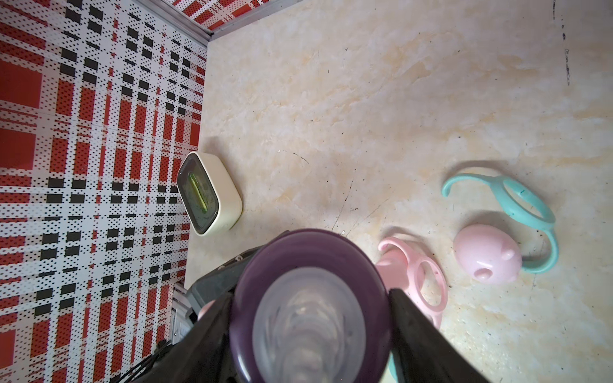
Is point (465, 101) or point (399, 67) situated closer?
point (465, 101)

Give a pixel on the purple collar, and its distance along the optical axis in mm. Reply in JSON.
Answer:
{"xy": [308, 252], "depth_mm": 90}

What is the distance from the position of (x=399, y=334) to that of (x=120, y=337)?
78.8 centimetres

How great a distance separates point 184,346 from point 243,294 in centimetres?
2.6

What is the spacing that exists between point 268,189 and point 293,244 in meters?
0.413

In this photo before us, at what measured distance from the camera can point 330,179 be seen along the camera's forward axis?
41.4cm

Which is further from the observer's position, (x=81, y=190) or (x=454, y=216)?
(x=81, y=190)

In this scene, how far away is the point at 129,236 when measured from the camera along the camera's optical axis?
1.872 feet

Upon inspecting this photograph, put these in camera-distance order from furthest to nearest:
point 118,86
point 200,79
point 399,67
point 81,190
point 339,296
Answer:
point 200,79 > point 118,86 > point 81,190 > point 399,67 > point 339,296

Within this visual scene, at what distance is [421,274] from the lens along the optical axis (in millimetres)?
299

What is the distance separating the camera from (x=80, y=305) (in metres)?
0.499

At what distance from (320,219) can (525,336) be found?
0.312 m

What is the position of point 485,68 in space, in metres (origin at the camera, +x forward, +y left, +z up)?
(0.301, -0.248, 0.157)

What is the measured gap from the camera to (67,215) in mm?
472

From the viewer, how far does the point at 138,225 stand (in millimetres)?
586

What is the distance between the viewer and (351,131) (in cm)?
39.8

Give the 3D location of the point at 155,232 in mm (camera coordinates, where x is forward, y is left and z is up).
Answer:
(623, 445, -120)

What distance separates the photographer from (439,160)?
32.3 centimetres
